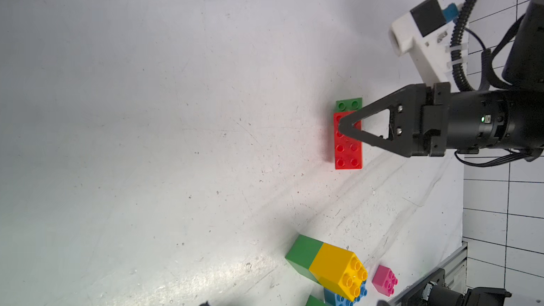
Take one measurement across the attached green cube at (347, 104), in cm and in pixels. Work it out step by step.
Physical size ≈ 3.1 cm
Edge pixels: (336, 106), (362, 103)
Size in the image = √((362 − 336)² + (106 − 103)²) = 26 px
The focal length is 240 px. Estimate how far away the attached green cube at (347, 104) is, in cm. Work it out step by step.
Depth = focal length × physical size / size in the image = 240 × 3.1 / 26 = 28.6 cm
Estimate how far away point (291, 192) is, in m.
0.270
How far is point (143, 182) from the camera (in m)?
0.178
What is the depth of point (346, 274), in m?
0.214
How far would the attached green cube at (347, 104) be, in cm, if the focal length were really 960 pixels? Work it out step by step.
Depth = focal length × physical size / size in the image = 960 × 3.1 / 26 = 114.5 cm
